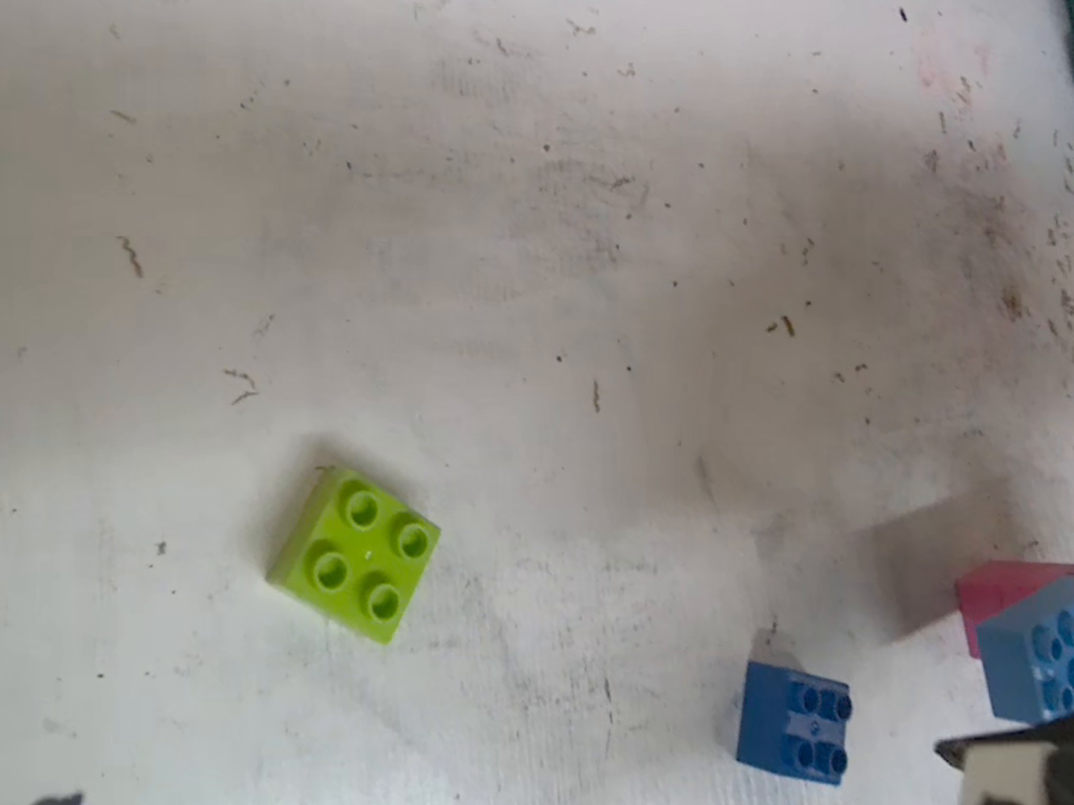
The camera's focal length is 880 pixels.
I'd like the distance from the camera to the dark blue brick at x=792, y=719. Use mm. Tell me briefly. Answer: The estimated depth of the dark blue brick at x=792, y=719 from the camera is 289 millimetres.
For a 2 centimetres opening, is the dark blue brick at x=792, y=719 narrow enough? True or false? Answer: False
